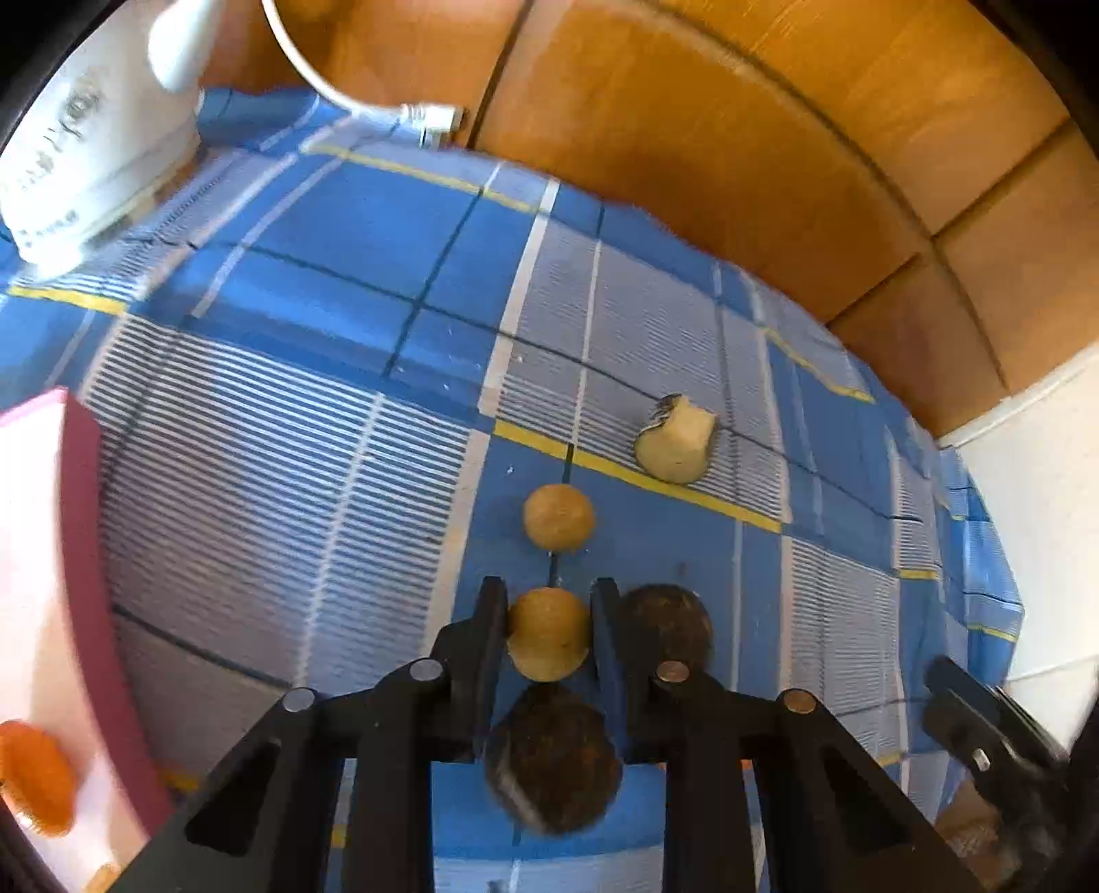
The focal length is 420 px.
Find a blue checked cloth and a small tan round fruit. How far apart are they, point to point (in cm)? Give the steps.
Blue checked cloth: at (334, 367), depth ≈ 14.2 cm
Small tan round fruit: at (558, 516), depth ≈ 13.8 cm
Difference in the image plane ≈ 10.0 cm
Depth difference = 14.2 - 13.8 = 0.4 cm
Total distance = sqrt(difference in the image plane^2 + depth difference^2) = sqrt(10.0^2 + 0.4^2) = 10.0 cm
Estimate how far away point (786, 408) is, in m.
0.251
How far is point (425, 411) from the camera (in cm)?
15.2
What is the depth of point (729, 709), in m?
0.064
